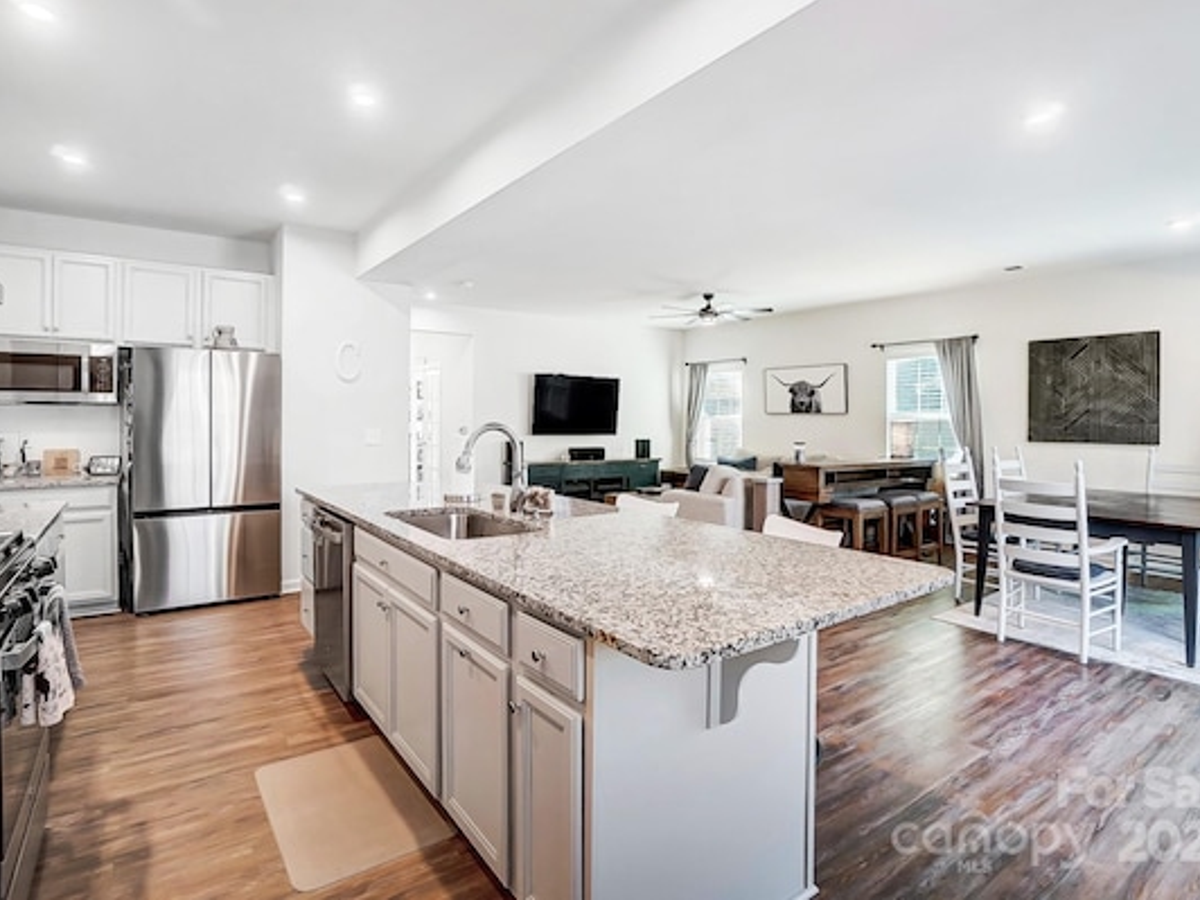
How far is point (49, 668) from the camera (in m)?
1.69
